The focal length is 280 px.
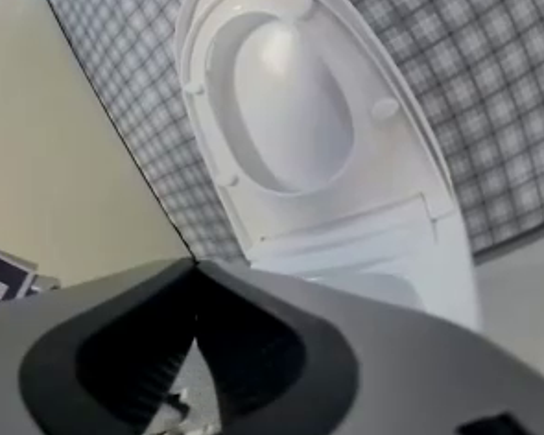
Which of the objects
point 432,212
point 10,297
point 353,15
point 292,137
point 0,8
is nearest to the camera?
point 10,297

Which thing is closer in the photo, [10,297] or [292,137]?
[10,297]

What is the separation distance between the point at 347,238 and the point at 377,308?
39.5 centimetres

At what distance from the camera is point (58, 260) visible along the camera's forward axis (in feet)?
2.55

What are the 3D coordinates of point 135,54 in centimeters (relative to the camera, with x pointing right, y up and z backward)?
(-45.2, 54.5, -75.8)

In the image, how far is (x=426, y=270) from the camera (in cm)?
36.1

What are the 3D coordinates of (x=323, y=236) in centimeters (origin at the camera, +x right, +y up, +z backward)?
(8.5, -3.3, -49.3)

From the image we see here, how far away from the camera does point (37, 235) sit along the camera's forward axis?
0.72 meters

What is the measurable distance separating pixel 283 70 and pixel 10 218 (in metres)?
0.90

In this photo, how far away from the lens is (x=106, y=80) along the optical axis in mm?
903

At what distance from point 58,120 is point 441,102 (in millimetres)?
1223

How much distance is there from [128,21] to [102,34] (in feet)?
0.61

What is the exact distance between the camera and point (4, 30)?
59.3cm

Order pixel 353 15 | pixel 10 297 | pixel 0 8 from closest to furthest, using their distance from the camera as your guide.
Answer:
pixel 10 297, pixel 353 15, pixel 0 8

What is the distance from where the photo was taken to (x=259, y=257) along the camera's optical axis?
0.55 meters

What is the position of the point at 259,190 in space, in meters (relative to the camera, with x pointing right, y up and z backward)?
(-0.022, 0.046, -0.503)

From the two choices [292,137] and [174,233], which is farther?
[174,233]

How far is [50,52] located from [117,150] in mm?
541

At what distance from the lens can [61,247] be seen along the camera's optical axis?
2.600 ft

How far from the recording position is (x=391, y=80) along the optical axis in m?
0.35

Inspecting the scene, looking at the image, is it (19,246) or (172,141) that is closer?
(19,246)

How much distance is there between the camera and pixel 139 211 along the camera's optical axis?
43.48 inches

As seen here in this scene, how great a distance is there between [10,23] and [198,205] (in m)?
1.13
